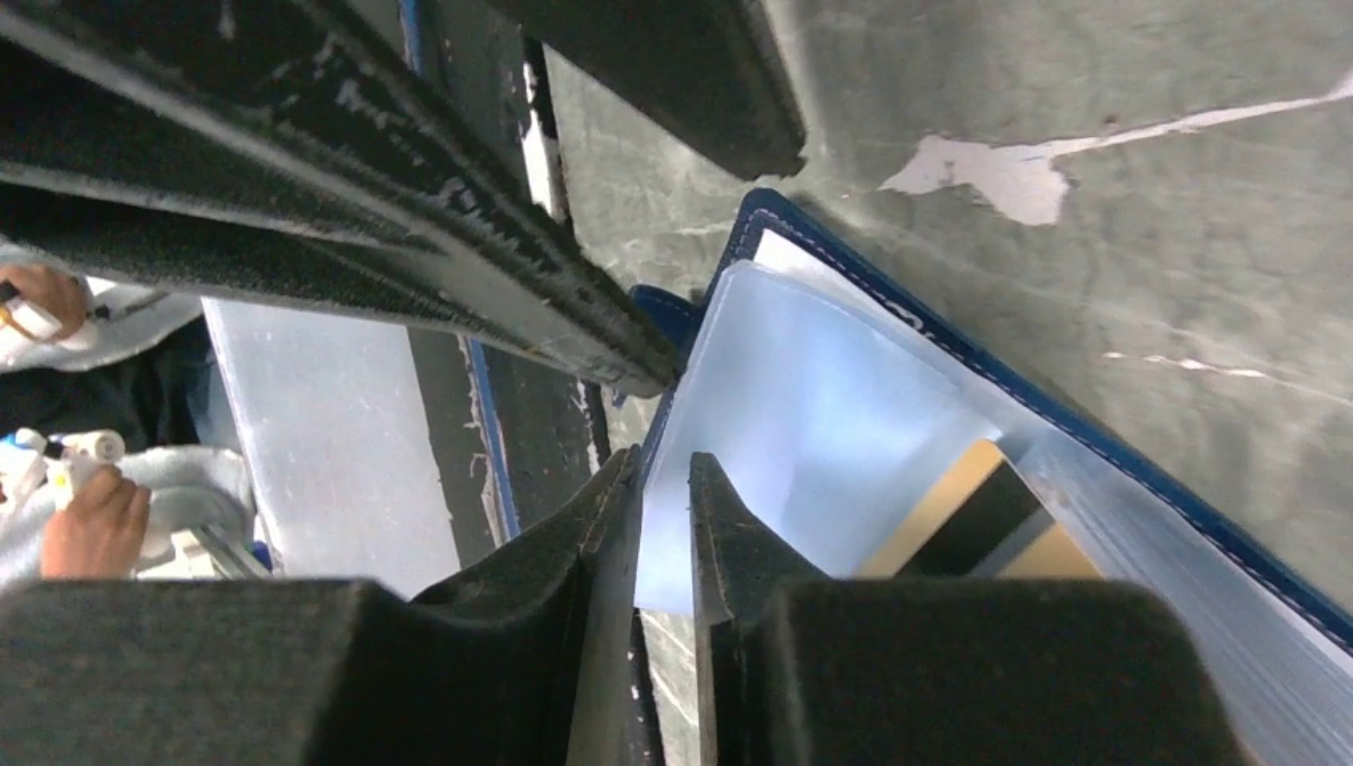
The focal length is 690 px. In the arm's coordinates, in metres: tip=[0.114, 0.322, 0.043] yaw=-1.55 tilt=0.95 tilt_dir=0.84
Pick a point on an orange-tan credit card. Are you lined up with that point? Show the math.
Orange-tan credit card: pixel (938, 500)
Where the gripper would land if it went straight down: (759, 429)
Gap right in the image ~ 0.053 m
Gap up in the image ~ 0.003 m
Image right, in the arm's axes = (cos(yaw), sin(yaw)) = (cos(-1.55), sin(-1.55)) = (0.021, -1.000)
Image up, in the arm's axes = (-sin(yaw), cos(yaw)) = (1.000, 0.021)
Move = gap right * image right + gap up * image up = 0.053 * (0.021, -1.000) + 0.003 * (1.000, 0.021) = (0.004, -0.053) m
Target = tip + move = (0.114, 0.322) + (0.004, -0.053) = (0.118, 0.269) m
Length of the move = sqrt(0.004**2 + (-0.053)**2) = 0.053 m
Lined up (within 0.02 m)? 0.053 >= 0.02, so no
